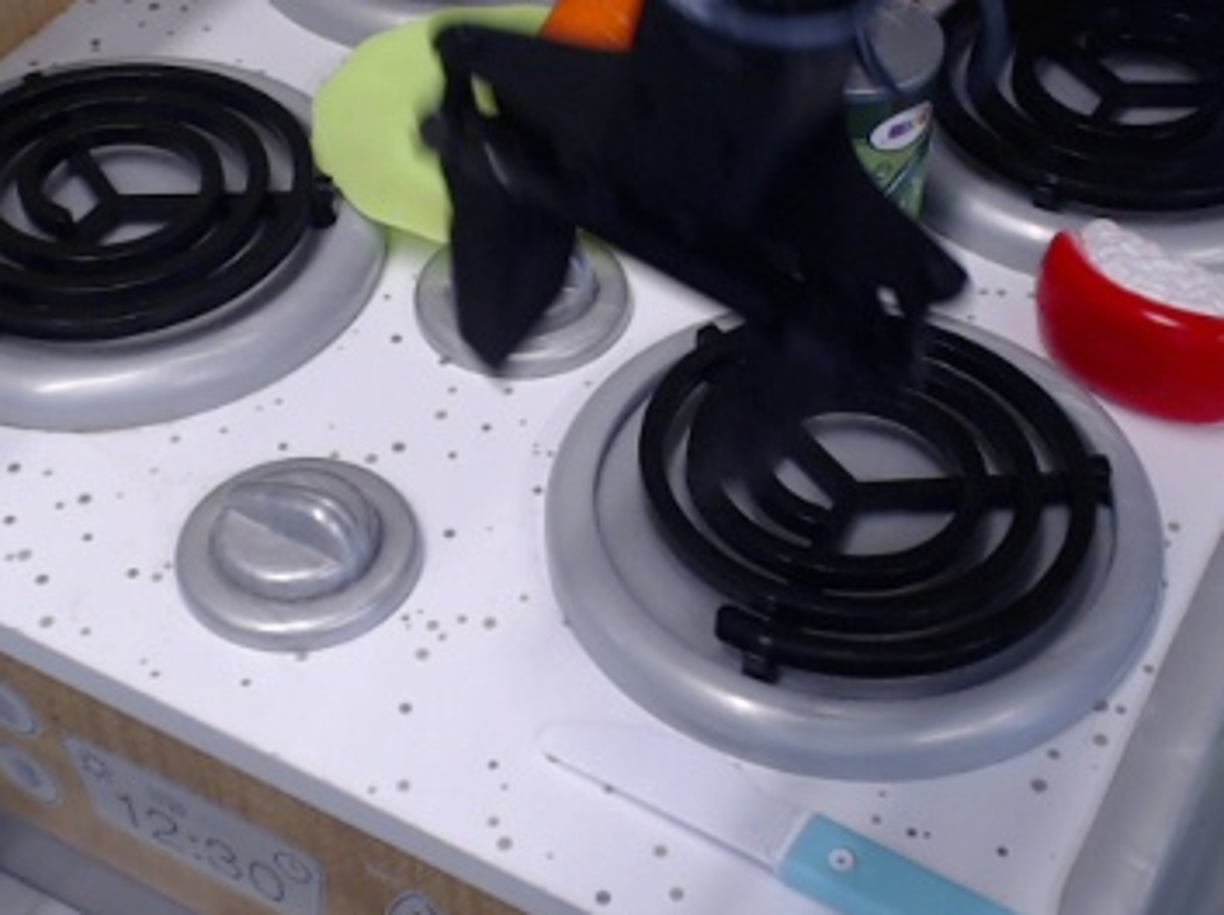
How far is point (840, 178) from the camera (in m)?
0.359
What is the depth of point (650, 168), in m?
0.350
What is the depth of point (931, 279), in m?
0.349
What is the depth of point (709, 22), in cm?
31.2
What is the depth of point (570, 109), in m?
0.356
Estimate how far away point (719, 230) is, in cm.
37.1
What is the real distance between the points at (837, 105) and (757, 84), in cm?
4.6
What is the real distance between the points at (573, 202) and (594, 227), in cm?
0.6
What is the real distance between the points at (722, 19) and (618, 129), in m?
0.042
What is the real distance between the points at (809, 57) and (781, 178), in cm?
3.5
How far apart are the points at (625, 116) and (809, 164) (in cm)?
3.5
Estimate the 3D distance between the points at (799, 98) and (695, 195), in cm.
2.6
